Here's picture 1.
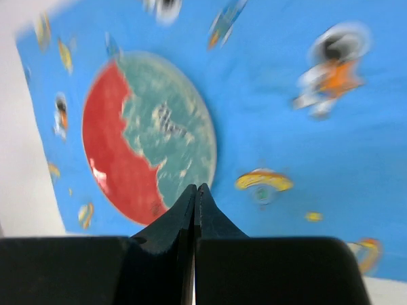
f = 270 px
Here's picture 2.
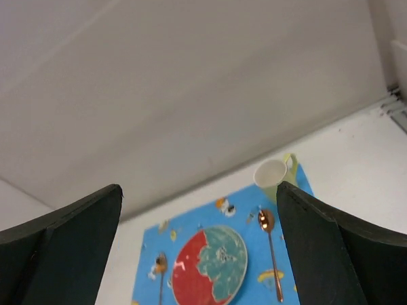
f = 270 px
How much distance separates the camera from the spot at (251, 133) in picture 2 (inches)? 31.3
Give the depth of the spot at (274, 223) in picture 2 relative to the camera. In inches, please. 24.8
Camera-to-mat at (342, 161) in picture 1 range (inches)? 9.7
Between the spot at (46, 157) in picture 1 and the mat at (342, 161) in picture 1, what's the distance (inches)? 18.9
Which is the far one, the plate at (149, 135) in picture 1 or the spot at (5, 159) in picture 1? spot at (5, 159) in picture 1
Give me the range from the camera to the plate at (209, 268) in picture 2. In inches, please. 25.1
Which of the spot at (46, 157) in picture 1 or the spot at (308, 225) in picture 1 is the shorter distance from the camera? spot at (308, 225) in picture 1
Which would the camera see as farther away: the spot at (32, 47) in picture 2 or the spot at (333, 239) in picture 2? spot at (32, 47) in picture 2
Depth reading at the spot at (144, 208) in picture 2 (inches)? 38.6
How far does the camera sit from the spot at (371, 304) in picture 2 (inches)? 2.6
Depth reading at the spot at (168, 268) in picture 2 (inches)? 28.6
